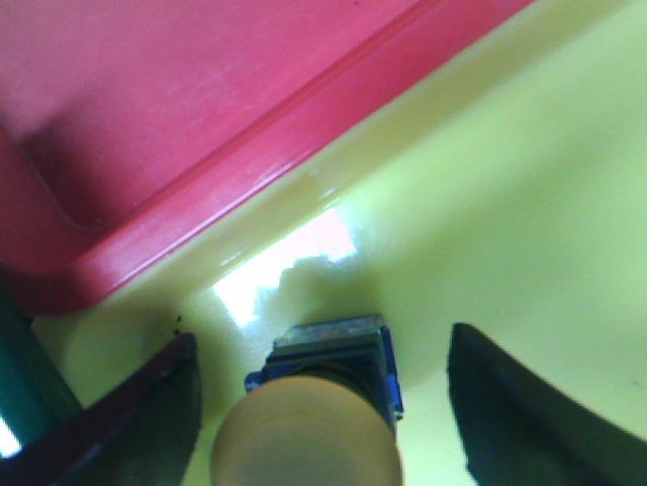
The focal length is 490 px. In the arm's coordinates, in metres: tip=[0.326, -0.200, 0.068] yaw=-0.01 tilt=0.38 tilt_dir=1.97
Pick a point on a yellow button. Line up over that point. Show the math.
Yellow button: pixel (306, 430)
Spot straight below the gripper: (329, 367)
Error right in the image ≈ 0.000 m
Error up in the image ≈ -0.002 m
Image right, in the arm's axes = (cos(yaw), sin(yaw)) = (cos(-0.01), sin(-0.01)) = (1.000, -0.010)
Image up, in the arm's axes = (-sin(yaw), cos(yaw)) = (0.010, 1.000)
Move = error right * image right + error up * image up = 0.000 * (1.000, -0.010) + (-0.002) * (0.010, 1.000) = (0.000, -0.002) m
Target = tip + move = (0.326, -0.200) + (0.000, -0.002) = (0.326, -0.202) m
Length of the move = sqrt(0.000^2 + (-0.002)^2) = 0.002 m
Lined up before moving (within 0.02 m)? 0.002 < 0.02, so yes
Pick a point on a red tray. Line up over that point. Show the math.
Red tray: pixel (202, 100)
Spot straight below the gripper: (329, 367)
Error right in the image ≈ -0.044 m
Error up in the image ≈ 0.075 m
Image right, in the arm's axes = (cos(yaw), sin(yaw)) = (cos(-0.01), sin(-0.01)) = (1.000, -0.010)
Image up, in the arm's axes = (-sin(yaw), cos(yaw)) = (0.010, 1.000)
Move = error right * image right + error up * image up = -0.044 * (1.000, -0.010) + 0.075 * (0.010, 1.000) = (-0.043, 0.075) m
Target = tip + move = (0.326, -0.200) + (-0.043, 0.075) = (0.283, -0.125) m
Length of the move = sqrt((-0.043)^2 + 0.075^2) = 0.086 m
Lined up before moving (within 0.02 m)? 0.086 >= 0.02, so no
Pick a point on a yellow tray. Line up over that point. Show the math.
Yellow tray: pixel (505, 203)
Spot straight below the gripper: (329, 367)
Error right in the image ≈ 0.049 m
Error up in the image ≈ 0.038 m
Image right, in the arm's axes = (cos(yaw), sin(yaw)) = (cos(-0.01), sin(-0.01)) = (1.000, -0.010)
Image up, in the arm's axes = (-sin(yaw), cos(yaw)) = (0.010, 1.000)
Move = error right * image right + error up * image up = 0.049 * (1.000, -0.010) + 0.038 * (0.010, 1.000) = (0.049, 0.038) m
Target = tip + move = (0.326, -0.200) + (0.049, 0.038) = (0.375, -0.162) m
Length of the move = sqrt(0.049^2 + 0.038^2) = 0.062 m
Lined up before moving (within 0.02 m)? 0.062 >= 0.02, so no
